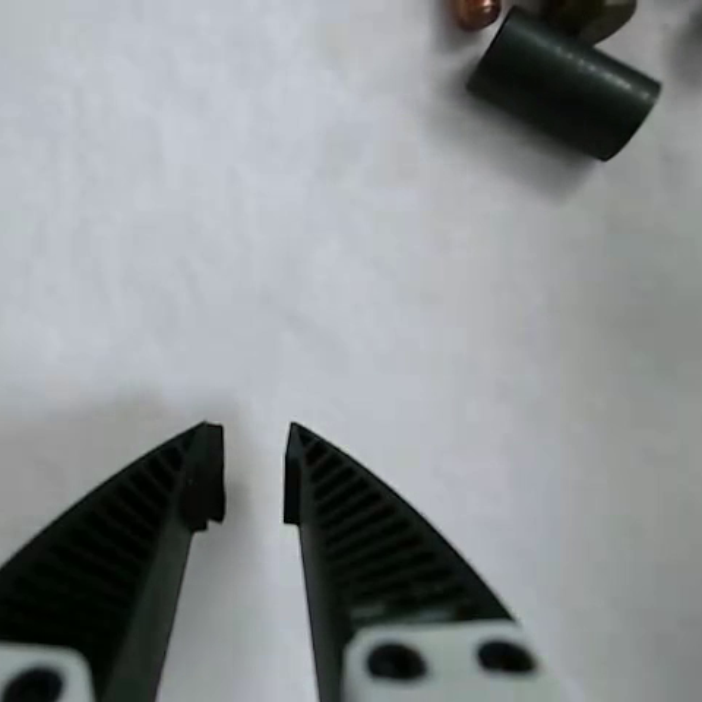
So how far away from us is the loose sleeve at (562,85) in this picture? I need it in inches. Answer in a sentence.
Along the camera's viewing axis, the loose sleeve at (562,85) is 5.2 in out.

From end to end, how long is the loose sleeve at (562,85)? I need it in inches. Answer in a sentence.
The longest visible dimension of the loose sleeve at (562,85) is 1.3 in.

